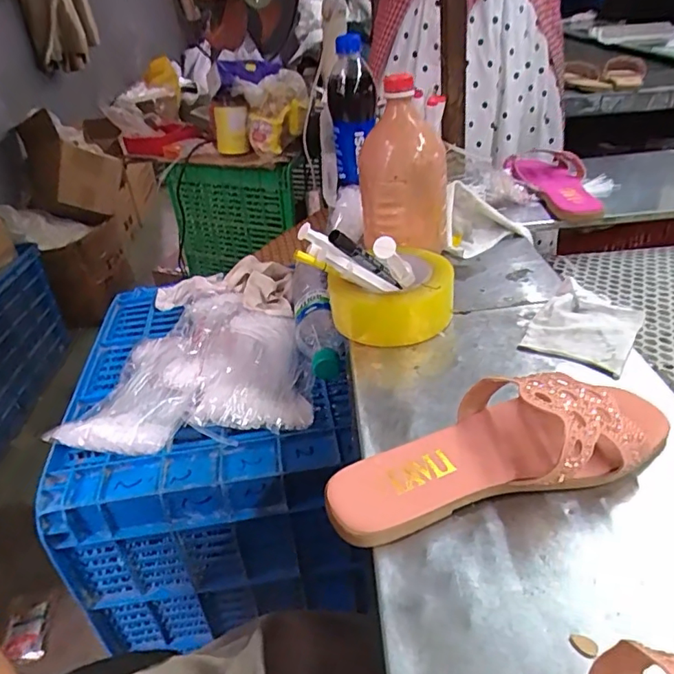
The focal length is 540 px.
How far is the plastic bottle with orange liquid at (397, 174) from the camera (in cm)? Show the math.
Edges: (402, 73), (402, 246)
True size ≈ 18.7 cm
Size in pixels = 246 - 73 = 173 px
Depth = focal length × true size / size in pixels = 540 × 18.7 / 173 = 58.4 cm
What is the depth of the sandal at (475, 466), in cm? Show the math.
Edges: (324, 505), (662, 413)
True size ≈ 23.4 cm
Size in pixels = √((662 - 324)² + (505 - 413)²) = 350 px
Depth = focal length × true size / size in pixels = 540 × 23.4 / 350 = 36.1 cm
